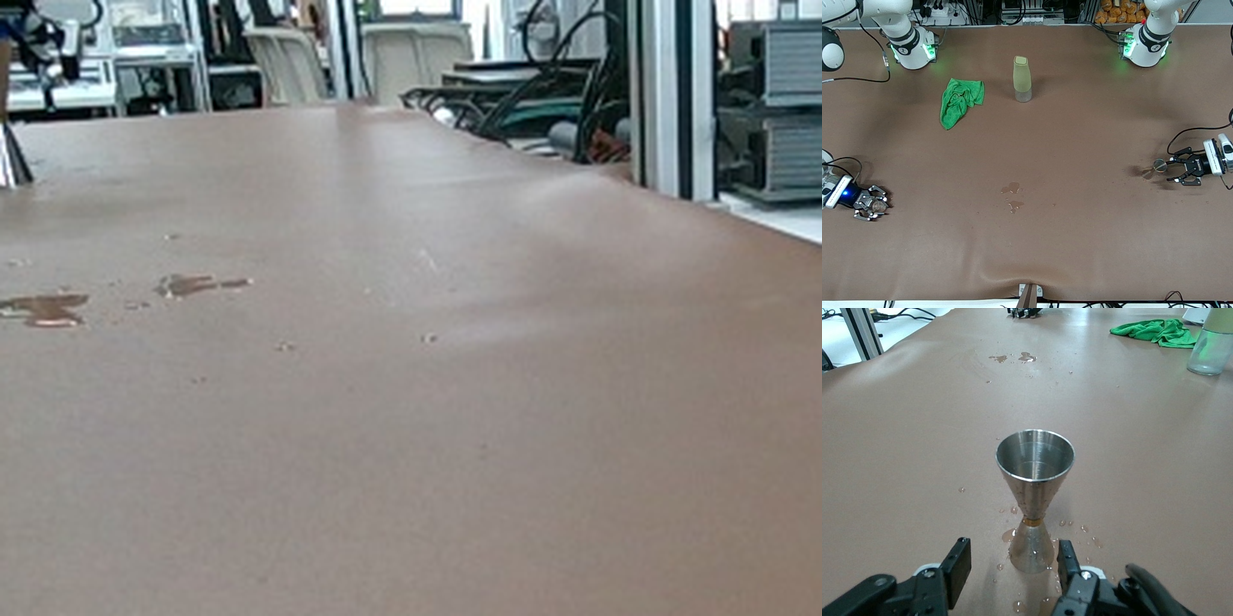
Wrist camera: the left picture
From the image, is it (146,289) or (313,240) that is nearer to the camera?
(146,289)

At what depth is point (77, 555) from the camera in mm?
298

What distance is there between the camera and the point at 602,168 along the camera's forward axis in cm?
89.0

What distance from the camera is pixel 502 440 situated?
1.140 feet

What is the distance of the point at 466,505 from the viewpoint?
30.2 cm

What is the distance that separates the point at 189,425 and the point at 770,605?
0.708 feet

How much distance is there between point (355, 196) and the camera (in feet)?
2.87

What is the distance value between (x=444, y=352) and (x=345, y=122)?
41.50 inches

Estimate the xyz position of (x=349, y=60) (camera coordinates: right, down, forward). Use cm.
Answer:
(-8.3, -36.2, 179.2)

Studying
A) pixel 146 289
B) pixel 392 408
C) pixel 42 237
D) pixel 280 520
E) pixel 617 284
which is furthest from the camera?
pixel 42 237

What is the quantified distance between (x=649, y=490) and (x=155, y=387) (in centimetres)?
20.9

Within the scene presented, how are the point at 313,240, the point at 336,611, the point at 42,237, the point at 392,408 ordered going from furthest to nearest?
the point at 42,237 → the point at 313,240 → the point at 392,408 → the point at 336,611

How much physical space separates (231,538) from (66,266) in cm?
41.0

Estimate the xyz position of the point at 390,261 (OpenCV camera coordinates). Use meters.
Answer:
(-0.009, -0.024, 0.630)

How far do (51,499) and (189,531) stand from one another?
55 mm

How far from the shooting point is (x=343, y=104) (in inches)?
70.16

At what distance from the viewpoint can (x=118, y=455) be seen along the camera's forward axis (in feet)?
1.21

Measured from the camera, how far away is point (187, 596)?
0.27 m

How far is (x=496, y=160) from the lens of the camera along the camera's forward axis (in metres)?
1.02

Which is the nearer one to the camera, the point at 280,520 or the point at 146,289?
the point at 280,520

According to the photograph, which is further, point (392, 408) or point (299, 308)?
point (299, 308)

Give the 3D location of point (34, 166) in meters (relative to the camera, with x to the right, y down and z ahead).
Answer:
(-0.356, -0.131, 1.211)

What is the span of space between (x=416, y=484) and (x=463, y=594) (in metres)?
0.07
